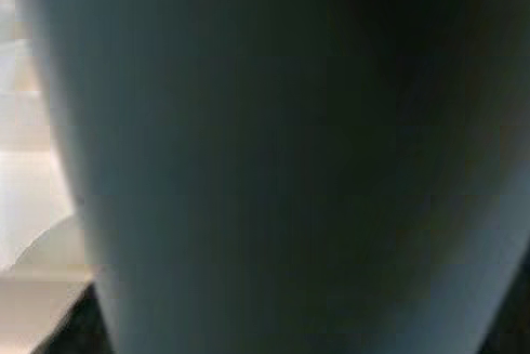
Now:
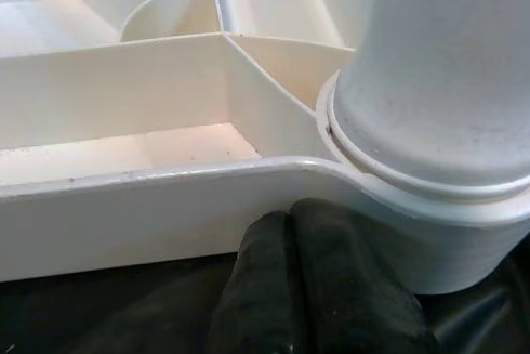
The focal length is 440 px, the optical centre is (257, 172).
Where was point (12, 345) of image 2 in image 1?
out of view
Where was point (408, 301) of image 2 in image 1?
on the gripper
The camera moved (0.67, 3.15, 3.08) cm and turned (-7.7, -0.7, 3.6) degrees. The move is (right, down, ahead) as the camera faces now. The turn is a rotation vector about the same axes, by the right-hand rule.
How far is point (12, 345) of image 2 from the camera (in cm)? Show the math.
Same point in image 1: out of view, so can't triangulate
Depth ≈ 10.2 cm
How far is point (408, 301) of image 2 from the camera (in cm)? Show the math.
Same point in image 1: it moves with the camera, so can't triangulate
Depth ≈ 6.2 cm
